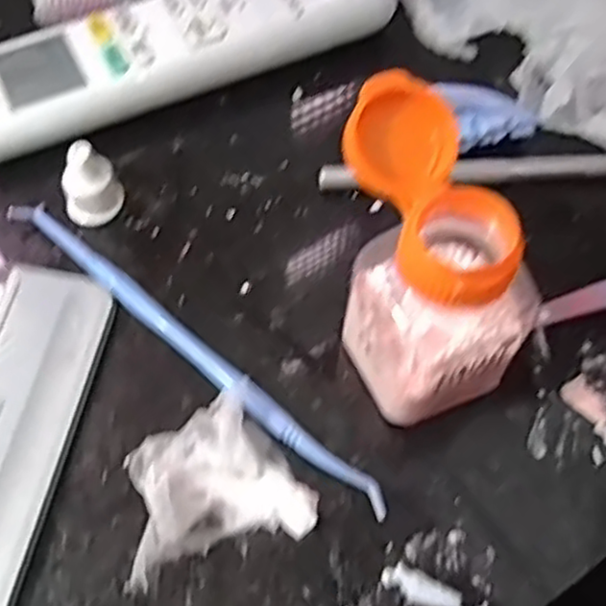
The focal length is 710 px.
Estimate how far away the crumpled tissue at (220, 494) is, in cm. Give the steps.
Edge pixels: (125, 584), (317, 518)
Real span ≈ 6.0 cm
Span in pixels = sqrt((317 - 125)^2 + (584 - 518)^2) = 203 px
Distance from the camera = focal length * real span / span in pixels = 710 * 6.0 / 203 = 21.0 cm
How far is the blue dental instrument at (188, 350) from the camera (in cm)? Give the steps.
Edge pixels: (18, 207), (386, 510)
Real span ≈ 15.6 cm
Span in pixels = sqrt((386 - 18)^2 + (510 - 207)^2) = 477 px
Distance from the camera = focal length * real span / span in pixels = 710 * 15.6 / 477 = 23.2 cm
